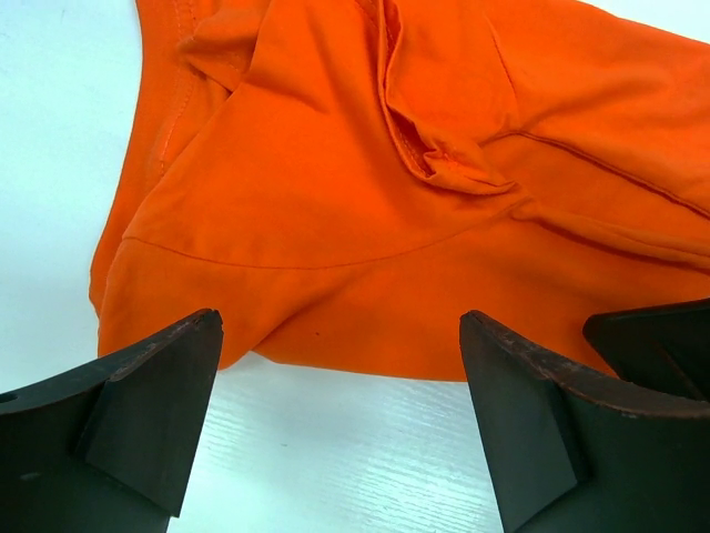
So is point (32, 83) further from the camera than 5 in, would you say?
yes

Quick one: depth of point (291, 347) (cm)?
I'd say 22.0 cm.

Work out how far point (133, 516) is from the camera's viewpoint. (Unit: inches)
I'd say 3.7 in.

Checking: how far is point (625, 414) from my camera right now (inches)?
Close to 2.4 in.

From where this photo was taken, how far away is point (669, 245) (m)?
Roughly 0.240 m from the viewpoint.

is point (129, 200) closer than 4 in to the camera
no

